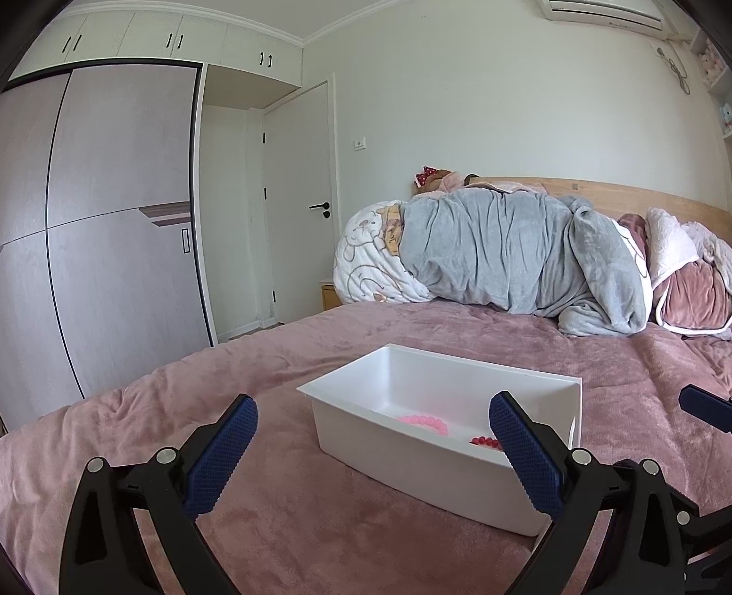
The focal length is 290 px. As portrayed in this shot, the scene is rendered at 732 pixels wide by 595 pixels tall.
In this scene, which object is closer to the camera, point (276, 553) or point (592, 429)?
point (276, 553)

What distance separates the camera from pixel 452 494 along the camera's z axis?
8.15 inches

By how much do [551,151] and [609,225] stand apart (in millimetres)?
783

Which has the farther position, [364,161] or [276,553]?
[364,161]

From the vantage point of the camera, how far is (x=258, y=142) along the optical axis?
88.83 inches

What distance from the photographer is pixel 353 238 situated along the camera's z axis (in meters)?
1.025

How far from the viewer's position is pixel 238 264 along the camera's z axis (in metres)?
2.330

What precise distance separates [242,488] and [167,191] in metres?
1.630

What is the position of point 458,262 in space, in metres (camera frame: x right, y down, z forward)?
(0.287, -0.112, 0.867)

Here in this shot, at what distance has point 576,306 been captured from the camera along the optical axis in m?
0.630

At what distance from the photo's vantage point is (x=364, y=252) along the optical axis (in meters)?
0.976

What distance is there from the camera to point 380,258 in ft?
3.097

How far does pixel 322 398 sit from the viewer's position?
28.8cm

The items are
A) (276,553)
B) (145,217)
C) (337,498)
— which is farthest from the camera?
(145,217)

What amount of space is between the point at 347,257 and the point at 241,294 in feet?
5.642

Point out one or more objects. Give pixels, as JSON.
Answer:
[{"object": "pink bracelet", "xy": [424, 421]}]

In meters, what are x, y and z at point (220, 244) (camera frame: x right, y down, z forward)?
(-1.197, -0.448, 2.153)

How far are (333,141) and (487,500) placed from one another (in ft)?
6.988
